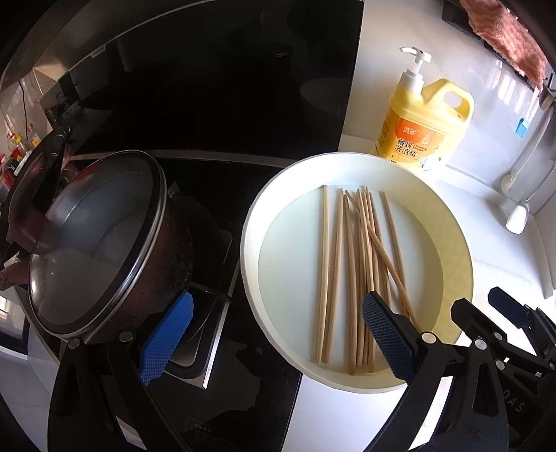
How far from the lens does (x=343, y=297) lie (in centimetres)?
22.5

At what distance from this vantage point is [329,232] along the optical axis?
0.877ft

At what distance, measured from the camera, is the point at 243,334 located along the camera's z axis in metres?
0.229

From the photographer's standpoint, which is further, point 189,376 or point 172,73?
point 172,73

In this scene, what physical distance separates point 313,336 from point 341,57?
0.327 m

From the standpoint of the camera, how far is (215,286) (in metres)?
0.219

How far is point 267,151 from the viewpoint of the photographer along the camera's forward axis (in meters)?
0.350

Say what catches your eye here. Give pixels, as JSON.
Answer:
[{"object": "lidded dark pot", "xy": [101, 243]}]

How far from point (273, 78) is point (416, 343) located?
1.020ft

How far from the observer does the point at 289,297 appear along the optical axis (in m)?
0.226

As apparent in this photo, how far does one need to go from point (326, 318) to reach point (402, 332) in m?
0.154

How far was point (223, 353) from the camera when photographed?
21.5 cm

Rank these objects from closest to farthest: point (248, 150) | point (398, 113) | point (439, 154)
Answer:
point (398, 113) < point (439, 154) < point (248, 150)

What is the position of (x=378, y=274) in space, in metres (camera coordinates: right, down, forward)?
(0.121, 0.051, 0.235)

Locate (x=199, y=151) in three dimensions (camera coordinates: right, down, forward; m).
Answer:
(-0.154, -0.159, 0.378)

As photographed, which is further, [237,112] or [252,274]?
[237,112]

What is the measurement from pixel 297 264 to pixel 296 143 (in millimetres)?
198

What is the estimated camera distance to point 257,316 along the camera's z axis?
16.3 centimetres
